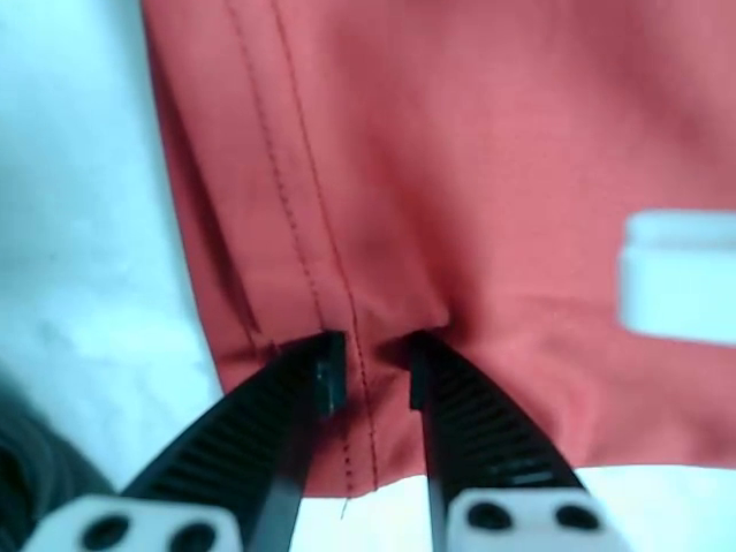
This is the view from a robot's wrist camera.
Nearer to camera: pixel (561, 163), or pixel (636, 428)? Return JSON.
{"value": "pixel (561, 163)"}
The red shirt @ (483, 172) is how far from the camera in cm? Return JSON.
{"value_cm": 10.7}
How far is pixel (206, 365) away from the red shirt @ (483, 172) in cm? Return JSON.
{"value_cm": 7.9}
